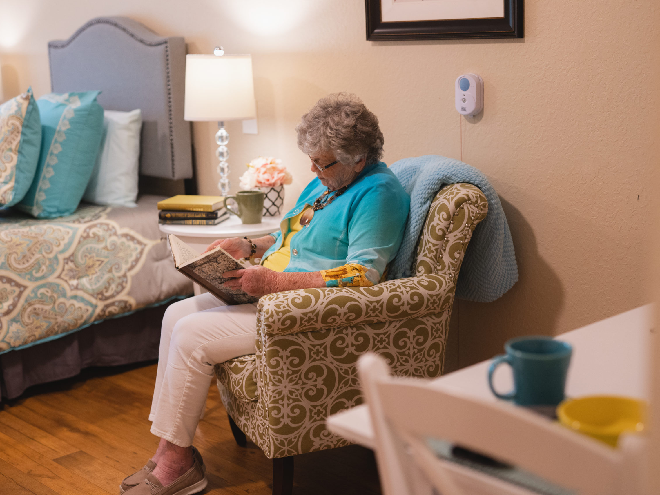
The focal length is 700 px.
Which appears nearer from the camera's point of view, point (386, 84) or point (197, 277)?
point (197, 277)

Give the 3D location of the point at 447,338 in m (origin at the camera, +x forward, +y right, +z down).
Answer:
(1.96, 0.33, 0.26)

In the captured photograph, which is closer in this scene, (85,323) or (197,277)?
(197,277)

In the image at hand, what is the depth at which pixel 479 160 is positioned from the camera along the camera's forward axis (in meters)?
2.06

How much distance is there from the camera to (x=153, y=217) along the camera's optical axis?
2.96 metres

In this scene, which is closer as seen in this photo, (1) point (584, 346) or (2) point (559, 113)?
(1) point (584, 346)

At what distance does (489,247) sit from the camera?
1.89 m

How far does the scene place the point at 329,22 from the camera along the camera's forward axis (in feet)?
8.09

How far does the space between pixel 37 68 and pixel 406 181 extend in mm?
2897

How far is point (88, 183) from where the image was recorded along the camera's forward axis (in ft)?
10.2

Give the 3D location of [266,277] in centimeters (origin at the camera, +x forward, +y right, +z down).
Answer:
(179, -16, 8)

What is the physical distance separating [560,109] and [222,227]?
127 cm

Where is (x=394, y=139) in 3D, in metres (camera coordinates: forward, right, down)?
(2.32, 0.21, -0.36)

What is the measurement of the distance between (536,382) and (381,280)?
1093 millimetres

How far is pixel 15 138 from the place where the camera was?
8.99 ft

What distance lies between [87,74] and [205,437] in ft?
6.54

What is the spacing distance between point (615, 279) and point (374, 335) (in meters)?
0.65

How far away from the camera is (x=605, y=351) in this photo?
106 cm

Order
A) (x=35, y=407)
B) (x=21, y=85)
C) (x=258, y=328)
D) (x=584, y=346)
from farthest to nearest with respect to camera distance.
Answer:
(x=21, y=85) > (x=35, y=407) > (x=258, y=328) > (x=584, y=346)

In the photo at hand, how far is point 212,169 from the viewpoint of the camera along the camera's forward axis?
3138 millimetres

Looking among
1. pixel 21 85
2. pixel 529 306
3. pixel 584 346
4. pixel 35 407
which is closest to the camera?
pixel 584 346

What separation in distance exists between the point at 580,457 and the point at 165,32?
9.86ft

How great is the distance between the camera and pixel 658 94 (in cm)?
61
